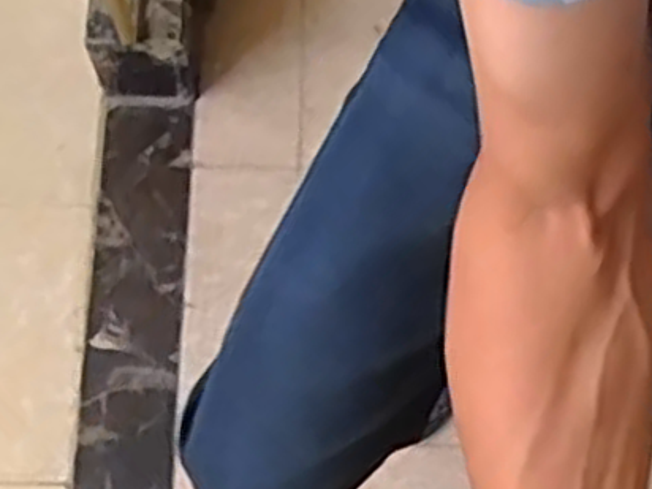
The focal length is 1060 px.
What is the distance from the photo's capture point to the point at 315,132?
1.184 metres

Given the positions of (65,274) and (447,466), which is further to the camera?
(65,274)

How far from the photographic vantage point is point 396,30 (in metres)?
0.596

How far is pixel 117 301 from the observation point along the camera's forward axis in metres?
1.100

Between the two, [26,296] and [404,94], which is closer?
[404,94]

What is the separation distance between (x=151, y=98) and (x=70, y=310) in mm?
251

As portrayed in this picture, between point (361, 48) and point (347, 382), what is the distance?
67.9 centimetres

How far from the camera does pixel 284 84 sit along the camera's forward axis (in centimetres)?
119.6

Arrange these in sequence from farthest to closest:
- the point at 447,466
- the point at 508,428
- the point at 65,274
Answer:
1. the point at 65,274
2. the point at 447,466
3. the point at 508,428

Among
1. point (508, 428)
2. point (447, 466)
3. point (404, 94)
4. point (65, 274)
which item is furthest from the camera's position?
point (65, 274)

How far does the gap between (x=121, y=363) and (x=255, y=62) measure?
14.58 inches

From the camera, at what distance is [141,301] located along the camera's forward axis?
1.100 m

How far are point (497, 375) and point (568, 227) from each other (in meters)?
0.067

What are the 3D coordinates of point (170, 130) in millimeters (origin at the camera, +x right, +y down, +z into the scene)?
(-171, -125, 1172)

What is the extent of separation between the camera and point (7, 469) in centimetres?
105.2

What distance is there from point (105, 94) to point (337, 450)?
0.667 metres

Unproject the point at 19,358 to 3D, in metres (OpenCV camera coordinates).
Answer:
(-0.317, 0.118, 1.096)

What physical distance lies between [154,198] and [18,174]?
157 mm

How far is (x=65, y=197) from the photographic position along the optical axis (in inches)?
45.81

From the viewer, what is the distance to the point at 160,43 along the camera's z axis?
109.2cm

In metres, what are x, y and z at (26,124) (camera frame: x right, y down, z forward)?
(-0.338, -0.135, 1.200)

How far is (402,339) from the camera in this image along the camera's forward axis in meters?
0.609
